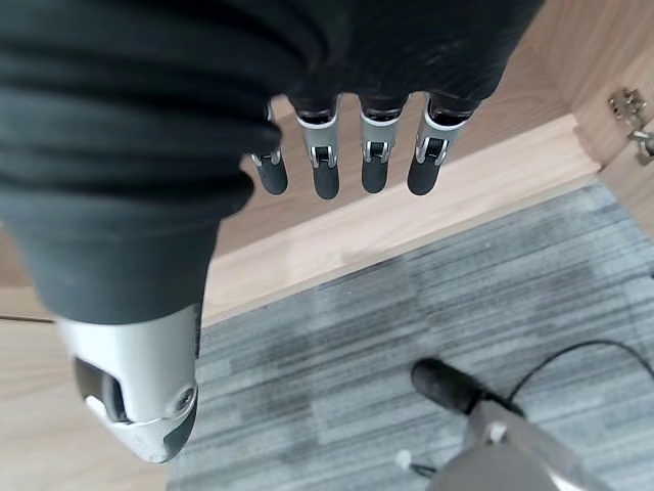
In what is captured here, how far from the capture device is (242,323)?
0.68 meters

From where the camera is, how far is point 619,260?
0.53 meters

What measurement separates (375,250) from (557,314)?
31.8 cm

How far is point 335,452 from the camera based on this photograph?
1.901 feet

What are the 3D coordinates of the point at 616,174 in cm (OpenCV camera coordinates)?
(45.2, -12.7, 47.6)

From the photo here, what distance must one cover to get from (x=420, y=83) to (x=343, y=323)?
1.867 ft

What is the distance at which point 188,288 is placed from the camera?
65mm

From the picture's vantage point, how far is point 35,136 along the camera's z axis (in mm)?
40

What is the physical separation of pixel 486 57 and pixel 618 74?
0.52m

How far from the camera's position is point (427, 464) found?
0.54 metres

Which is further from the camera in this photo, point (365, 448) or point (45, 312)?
point (365, 448)

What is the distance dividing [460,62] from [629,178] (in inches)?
22.79

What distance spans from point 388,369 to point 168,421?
1.803 feet

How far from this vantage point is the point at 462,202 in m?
0.54

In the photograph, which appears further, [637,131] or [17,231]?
[637,131]

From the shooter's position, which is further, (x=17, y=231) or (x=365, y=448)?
(x=365, y=448)

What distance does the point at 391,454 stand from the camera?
0.56 meters

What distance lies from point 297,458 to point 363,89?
0.66 metres

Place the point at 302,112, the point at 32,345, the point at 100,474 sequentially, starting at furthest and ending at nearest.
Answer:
1. the point at 100,474
2. the point at 32,345
3. the point at 302,112

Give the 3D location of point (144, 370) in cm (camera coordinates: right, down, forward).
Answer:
(-3.6, 2.4, 7.0)

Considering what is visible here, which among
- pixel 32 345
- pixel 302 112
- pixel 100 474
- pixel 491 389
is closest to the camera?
pixel 302 112

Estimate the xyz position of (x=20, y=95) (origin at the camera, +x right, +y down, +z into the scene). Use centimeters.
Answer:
(-3.5, -2.0, 3.8)

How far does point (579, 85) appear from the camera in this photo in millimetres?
467
